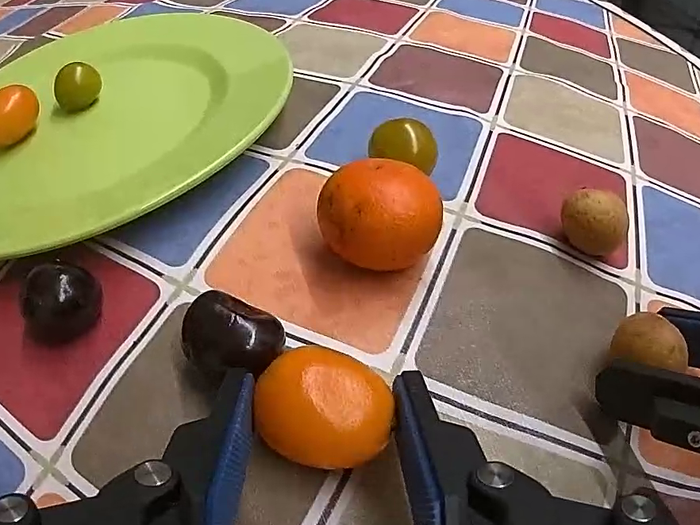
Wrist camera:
Suppose you skip the small green round fruit near x=79, y=84 except when it is nearer the camera than the small orange oval fruit near x=378, y=210. Do you skip the small green round fruit near x=79, y=84?
yes
Panning a tight window horizontally from the small orange oval fruit near x=378, y=210 toward the small green round fruit near x=79, y=84: is that a pan to the left or right?
left
Would a coin placed midway between the small orange oval fruit near x=378, y=210 and the small green round fruit near x=79, y=84 be on the right of the small green round fruit near x=79, y=84 in the photo?
yes
